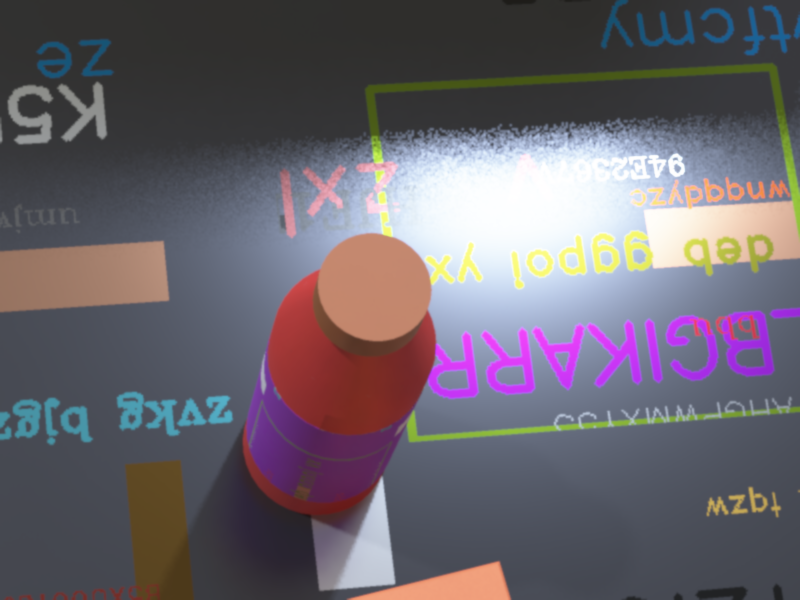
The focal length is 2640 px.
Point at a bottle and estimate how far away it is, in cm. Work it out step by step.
Pixel: (341, 376)
Edges: (266, 350), (419, 396)
Apparent span = √((419 - 266)² + (396 - 350)²) = 160 px
Physical span ≈ 4.4 cm
Distance from the camera = focal length × physical span / apparent span = 2640 × 4.4 / 160 = 72.6 cm
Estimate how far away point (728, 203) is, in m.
0.87
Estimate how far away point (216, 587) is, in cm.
80.6
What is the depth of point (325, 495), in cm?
79.6
